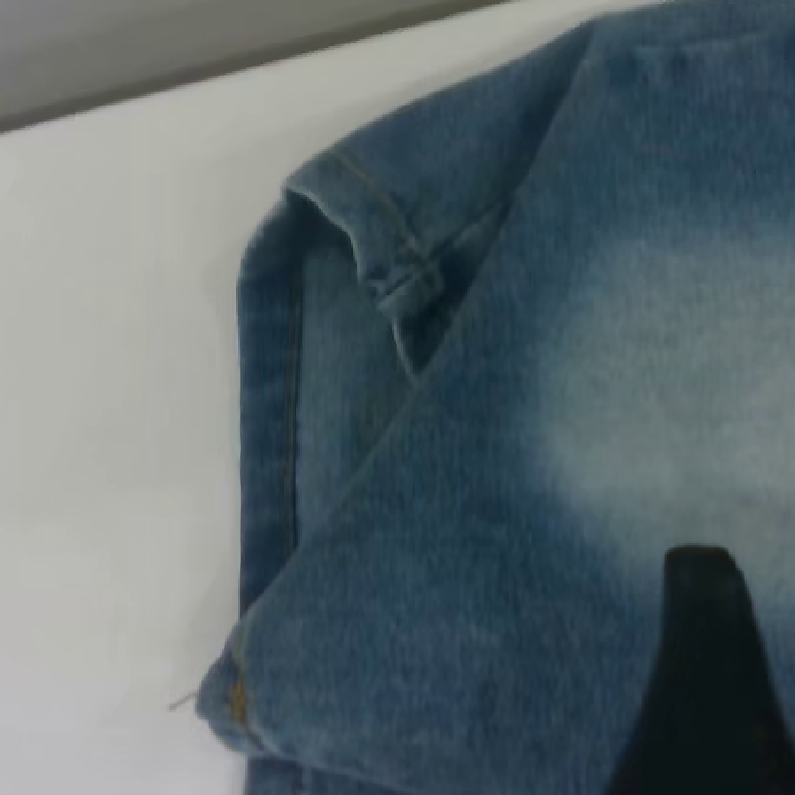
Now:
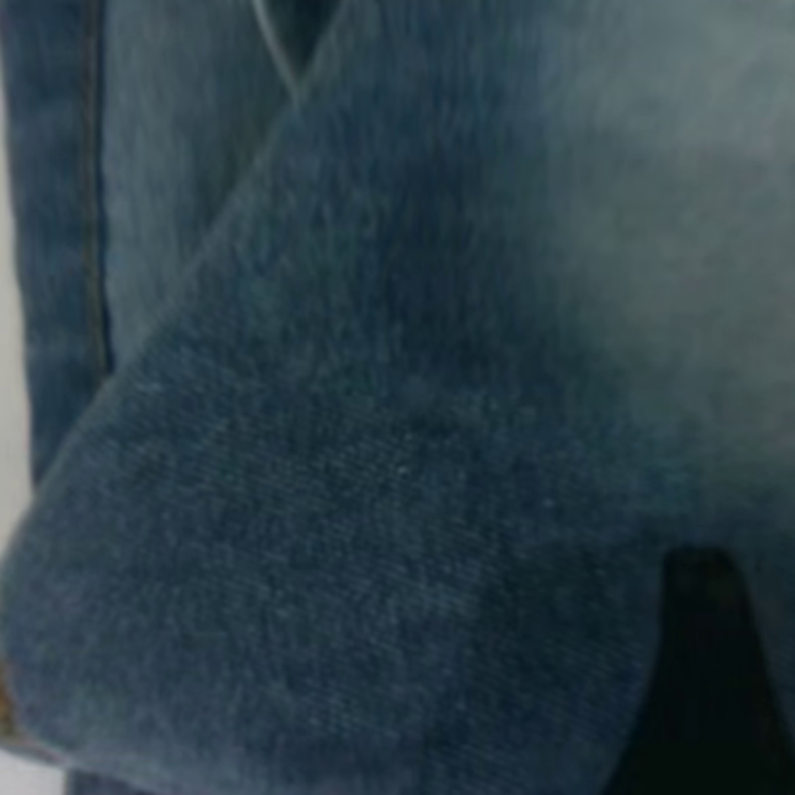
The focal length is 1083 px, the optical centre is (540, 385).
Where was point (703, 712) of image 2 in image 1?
on the gripper
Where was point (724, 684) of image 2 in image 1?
on the gripper
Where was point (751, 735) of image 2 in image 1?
on the gripper
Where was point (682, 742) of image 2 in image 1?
on the gripper
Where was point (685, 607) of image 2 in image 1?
on the gripper
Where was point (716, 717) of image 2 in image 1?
on the gripper
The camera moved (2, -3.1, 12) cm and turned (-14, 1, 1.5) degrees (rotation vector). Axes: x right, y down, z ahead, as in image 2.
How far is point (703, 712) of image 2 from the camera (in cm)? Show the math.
Same point in image 1: it moves with the camera, so can't triangulate
Estimated depth ≈ 9.1 cm
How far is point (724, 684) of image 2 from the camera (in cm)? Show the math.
Same point in image 1: it moves with the camera, so can't triangulate
Estimated depth ≈ 9.5 cm
